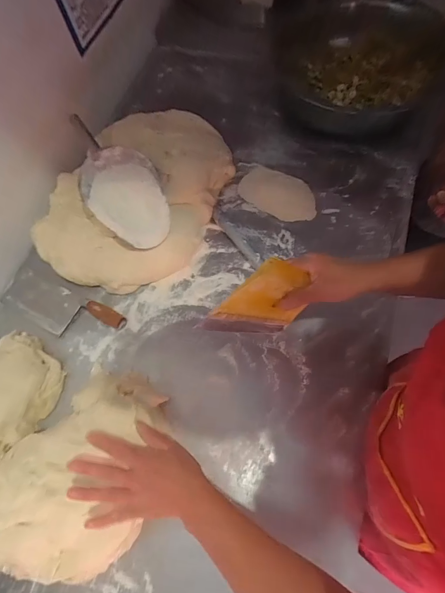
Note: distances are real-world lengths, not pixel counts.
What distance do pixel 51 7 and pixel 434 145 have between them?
961 mm

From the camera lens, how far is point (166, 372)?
1.878 feet

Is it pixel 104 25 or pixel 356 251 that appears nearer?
pixel 356 251

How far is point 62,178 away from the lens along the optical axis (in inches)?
28.45

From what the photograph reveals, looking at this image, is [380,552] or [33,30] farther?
[33,30]

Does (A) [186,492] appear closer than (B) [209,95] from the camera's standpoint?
Yes

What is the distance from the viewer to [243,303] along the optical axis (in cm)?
37.5

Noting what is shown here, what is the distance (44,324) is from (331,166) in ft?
2.347

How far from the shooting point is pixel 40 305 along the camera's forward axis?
647mm

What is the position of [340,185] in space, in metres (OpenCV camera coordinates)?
(0.268, -0.249, 0.729)

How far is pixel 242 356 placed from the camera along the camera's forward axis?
57.5cm

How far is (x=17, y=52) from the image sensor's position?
72.0 cm

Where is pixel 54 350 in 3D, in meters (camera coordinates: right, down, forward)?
(-0.334, 0.108, 0.612)

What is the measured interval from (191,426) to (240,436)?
88 mm

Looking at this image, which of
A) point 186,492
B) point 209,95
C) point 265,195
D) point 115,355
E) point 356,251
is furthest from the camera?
point 209,95

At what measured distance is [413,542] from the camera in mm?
357

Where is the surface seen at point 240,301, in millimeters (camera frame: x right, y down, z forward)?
(21, 8, 370)

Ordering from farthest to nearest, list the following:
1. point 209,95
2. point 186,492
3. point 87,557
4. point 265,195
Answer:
1. point 209,95
2. point 265,195
3. point 87,557
4. point 186,492

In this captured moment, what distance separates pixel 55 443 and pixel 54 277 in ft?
1.191

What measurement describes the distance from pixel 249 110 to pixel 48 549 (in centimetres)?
99.3

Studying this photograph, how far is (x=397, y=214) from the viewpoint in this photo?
685 mm

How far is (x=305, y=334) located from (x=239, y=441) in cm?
23.2

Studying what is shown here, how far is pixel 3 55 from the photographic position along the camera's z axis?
71.4cm
